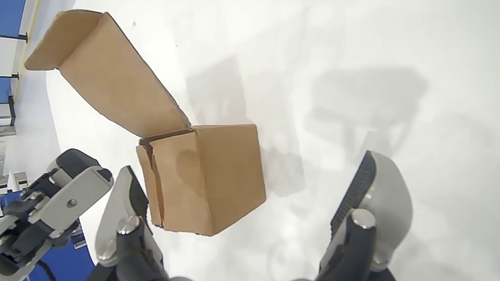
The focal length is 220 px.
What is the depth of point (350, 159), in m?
0.17
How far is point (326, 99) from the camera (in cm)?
17.4
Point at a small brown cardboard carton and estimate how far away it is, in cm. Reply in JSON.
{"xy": [203, 173], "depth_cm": 15.3}
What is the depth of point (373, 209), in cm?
7.8
